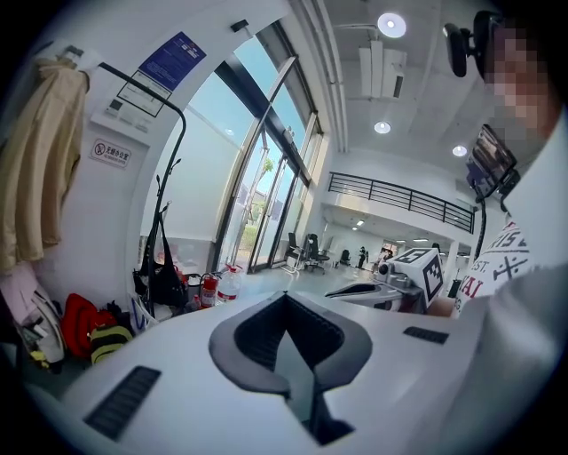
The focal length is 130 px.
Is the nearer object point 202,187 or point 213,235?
point 202,187

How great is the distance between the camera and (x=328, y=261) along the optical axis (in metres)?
5.302

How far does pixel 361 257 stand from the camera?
16.664 feet

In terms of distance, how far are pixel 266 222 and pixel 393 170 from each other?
507.9cm

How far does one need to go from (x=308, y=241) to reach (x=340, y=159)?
3.485 meters

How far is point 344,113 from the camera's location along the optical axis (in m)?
3.115

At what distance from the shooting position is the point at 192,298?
1014mm

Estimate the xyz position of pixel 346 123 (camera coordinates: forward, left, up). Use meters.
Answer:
(3.501, -2.011, 3.391)

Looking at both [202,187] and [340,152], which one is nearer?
[202,187]

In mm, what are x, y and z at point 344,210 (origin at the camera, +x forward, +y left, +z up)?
(4701, -2219, 624)

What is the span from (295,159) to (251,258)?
7.538 feet

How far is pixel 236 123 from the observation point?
1.444 meters

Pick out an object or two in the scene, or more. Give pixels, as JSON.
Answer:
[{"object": "coat rack", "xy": [161, 204]}]

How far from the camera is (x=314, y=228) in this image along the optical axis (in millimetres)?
4710

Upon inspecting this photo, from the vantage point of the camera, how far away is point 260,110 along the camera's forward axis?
5.189 ft

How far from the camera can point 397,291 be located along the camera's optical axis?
0.473 ft

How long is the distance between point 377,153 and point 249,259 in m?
5.859

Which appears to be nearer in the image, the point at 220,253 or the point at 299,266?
the point at 220,253
